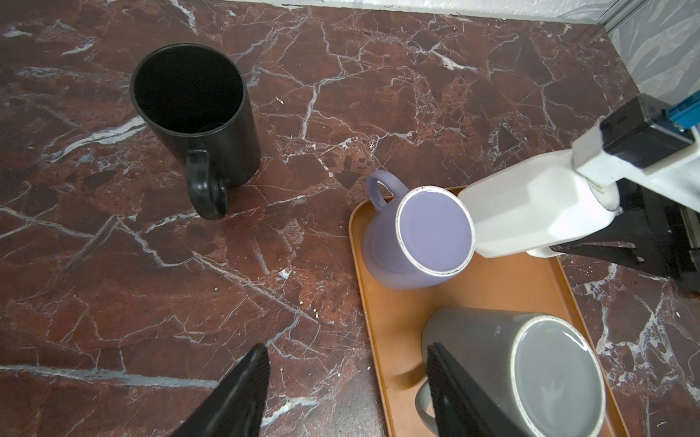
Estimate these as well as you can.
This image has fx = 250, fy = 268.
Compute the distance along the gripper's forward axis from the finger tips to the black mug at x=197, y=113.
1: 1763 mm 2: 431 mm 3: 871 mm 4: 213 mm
4: 213 mm
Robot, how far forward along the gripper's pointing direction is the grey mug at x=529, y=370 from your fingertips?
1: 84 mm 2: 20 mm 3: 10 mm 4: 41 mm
4: 41 mm
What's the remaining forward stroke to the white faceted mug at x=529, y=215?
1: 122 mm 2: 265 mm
1: 122 mm
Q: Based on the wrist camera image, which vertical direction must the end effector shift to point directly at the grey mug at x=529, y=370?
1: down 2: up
1: down
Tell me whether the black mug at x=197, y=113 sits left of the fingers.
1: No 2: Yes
2: Yes
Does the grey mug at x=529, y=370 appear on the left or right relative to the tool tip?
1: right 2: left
1: right
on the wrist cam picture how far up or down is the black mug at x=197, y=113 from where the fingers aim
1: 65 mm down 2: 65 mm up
2: 65 mm up
